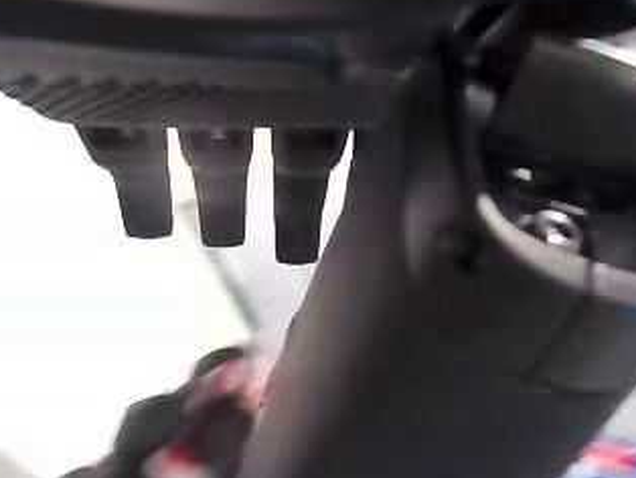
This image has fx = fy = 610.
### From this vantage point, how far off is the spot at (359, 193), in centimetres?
7.2 centimetres

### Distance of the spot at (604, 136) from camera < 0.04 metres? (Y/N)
N

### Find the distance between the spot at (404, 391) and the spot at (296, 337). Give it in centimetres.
2.5 centimetres

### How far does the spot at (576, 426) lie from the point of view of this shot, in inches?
2.6 inches

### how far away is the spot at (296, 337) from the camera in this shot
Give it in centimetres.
8.8 centimetres

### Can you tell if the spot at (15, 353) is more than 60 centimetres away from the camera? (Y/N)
N

